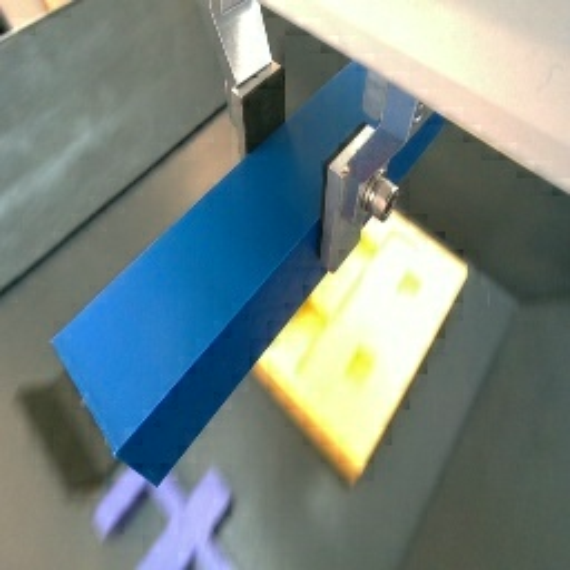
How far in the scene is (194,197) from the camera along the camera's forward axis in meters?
0.553

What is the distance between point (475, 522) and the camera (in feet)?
1.042

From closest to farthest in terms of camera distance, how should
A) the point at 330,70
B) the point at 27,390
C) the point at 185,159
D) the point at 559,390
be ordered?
the point at 559,390 → the point at 27,390 → the point at 330,70 → the point at 185,159

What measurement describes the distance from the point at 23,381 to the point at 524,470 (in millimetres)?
556

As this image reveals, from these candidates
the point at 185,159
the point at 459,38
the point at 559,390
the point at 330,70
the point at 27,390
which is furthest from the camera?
the point at 185,159

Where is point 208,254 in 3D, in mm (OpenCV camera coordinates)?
(-23, -7, 113)

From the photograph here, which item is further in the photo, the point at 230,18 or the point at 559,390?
the point at 559,390

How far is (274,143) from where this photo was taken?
13.8 cm

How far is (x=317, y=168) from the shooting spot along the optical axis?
5.13 inches

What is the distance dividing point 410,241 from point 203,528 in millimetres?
343

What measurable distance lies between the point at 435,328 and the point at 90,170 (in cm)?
51.7

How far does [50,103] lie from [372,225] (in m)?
0.483

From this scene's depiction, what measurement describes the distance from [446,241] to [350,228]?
1.439ft

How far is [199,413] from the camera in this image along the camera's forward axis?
0.355 ft

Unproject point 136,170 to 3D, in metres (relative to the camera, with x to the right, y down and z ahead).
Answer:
(-0.232, -0.141, 0.567)

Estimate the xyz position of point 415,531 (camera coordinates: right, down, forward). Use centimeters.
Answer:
(14.0, 18.9, 35.2)

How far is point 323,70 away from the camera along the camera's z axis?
20.67 inches

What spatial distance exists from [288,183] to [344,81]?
2.19 inches

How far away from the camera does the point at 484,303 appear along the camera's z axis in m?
0.463

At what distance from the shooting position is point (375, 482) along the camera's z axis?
0.374 meters

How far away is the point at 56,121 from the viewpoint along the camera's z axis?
1.669 feet

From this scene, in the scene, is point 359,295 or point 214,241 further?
point 359,295
